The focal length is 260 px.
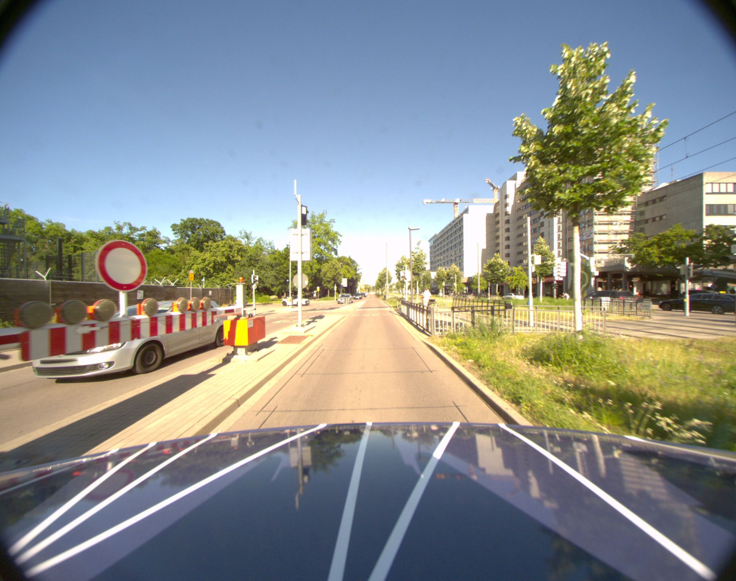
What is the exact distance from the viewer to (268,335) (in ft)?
34.5

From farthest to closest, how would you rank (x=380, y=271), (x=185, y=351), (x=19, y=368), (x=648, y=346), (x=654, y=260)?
1. (x=380, y=271)
2. (x=654, y=260)
3. (x=648, y=346)
4. (x=185, y=351)
5. (x=19, y=368)

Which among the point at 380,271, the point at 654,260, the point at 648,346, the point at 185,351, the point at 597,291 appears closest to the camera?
the point at 185,351

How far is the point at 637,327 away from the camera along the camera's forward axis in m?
11.0

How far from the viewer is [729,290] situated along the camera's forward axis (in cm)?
3962

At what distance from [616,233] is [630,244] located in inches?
553

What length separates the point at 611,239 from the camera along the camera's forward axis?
53564 mm

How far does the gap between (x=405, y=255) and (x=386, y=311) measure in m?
15.7

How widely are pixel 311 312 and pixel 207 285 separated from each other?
14.6 m

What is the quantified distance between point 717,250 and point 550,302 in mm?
24094

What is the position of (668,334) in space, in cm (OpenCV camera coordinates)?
(1089, 150, 940)

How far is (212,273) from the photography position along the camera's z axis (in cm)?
2885

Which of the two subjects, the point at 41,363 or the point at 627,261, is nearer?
the point at 41,363

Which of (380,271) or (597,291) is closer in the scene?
(597,291)

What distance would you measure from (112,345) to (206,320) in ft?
5.22

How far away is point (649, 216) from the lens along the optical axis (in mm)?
50885

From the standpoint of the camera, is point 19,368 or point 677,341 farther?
point 677,341

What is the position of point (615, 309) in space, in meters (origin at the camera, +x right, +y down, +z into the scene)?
(17.14, 1.14, 18.02)

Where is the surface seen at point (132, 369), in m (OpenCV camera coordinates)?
(-4.53, 1.45, 4.93)

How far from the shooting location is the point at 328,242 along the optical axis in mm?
61737

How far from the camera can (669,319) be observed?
538 inches

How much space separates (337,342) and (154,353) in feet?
15.3

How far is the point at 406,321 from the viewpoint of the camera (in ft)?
44.5
